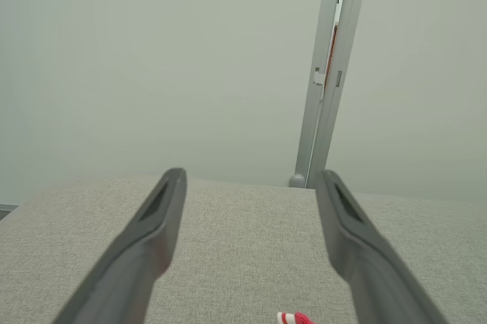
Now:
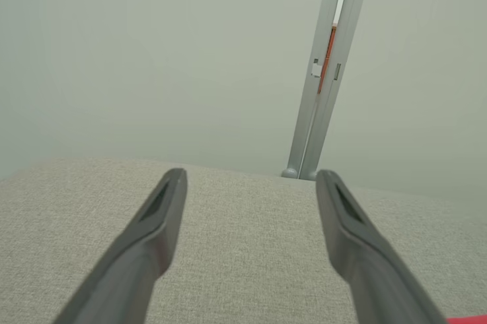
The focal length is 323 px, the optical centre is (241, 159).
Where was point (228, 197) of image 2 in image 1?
[236, 212]
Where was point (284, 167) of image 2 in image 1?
[291, 175]
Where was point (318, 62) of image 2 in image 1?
[319, 70]
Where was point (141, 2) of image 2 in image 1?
[145, 23]
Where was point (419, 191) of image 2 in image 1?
[427, 190]
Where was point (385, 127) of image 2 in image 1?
[389, 130]
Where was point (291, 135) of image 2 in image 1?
[296, 142]
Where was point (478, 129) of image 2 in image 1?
[482, 127]
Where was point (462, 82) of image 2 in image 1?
[464, 82]
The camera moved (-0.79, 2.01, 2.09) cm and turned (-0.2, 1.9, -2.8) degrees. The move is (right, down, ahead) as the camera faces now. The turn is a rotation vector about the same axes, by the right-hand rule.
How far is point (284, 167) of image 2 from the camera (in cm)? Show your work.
Match in image 1: (291, 175)
Lens distortion: small
Corrected for the turn = (291, 175) rotated by (0.2, -1.9, 2.8) degrees = (279, 176)
Shift in y = 176 - 167 = 9 px, too small to triangulate
Depth ≈ 80.3 cm
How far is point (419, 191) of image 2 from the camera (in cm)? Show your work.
Match in image 1: (427, 190)
Lens distortion: small
Corrected for the turn = (427, 190) rotated by (0.2, -1.9, 2.8) degrees = (411, 197)
Shift in x = 411 - 419 = -8 px, too small to triangulate
Depth ≈ 80.6 cm
